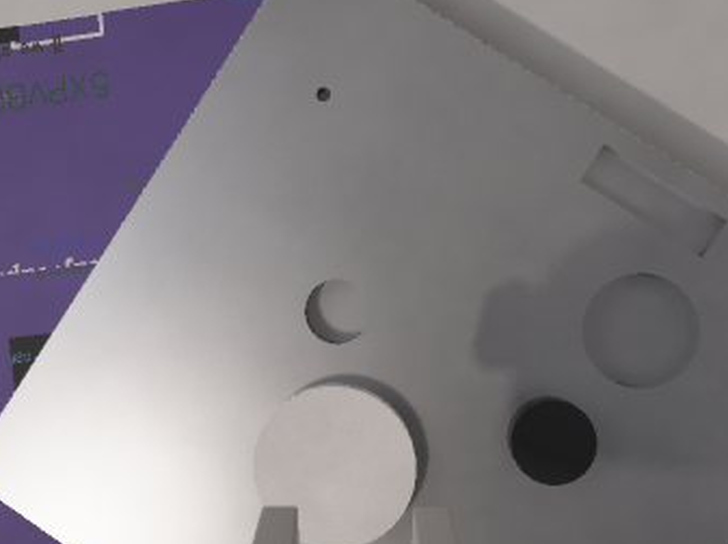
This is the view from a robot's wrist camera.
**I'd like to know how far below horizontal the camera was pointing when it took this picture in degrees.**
87

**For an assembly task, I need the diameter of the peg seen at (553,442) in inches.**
1.0

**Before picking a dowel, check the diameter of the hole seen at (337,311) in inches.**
0.8

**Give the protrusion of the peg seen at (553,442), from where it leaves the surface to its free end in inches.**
0.3

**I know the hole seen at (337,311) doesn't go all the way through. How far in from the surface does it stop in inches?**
0.3

